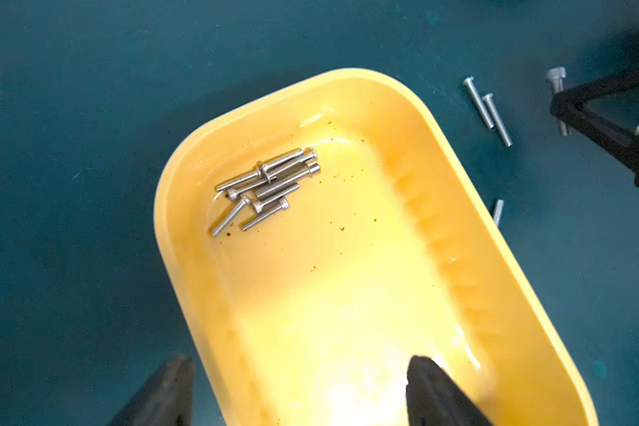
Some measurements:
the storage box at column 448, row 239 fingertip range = 5.8 inches.
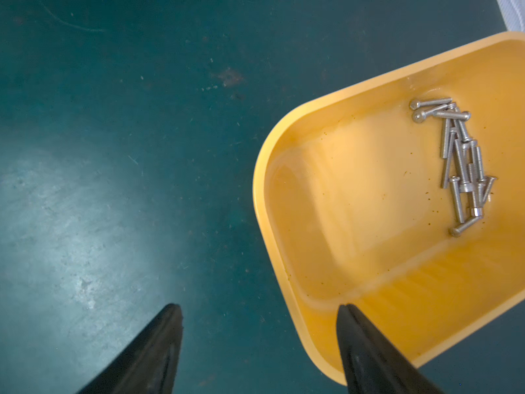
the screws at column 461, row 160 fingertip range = 10.2 inches.
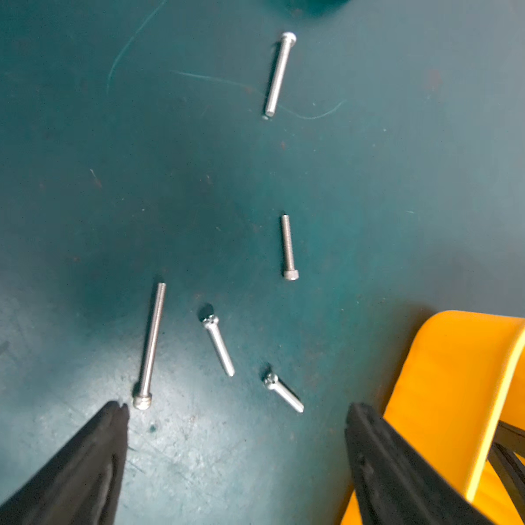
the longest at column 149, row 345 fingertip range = 2.4 inches.
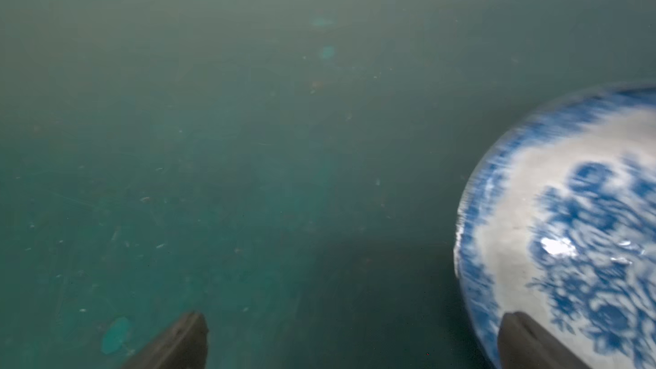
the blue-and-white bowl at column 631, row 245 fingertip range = 5.4 inches.
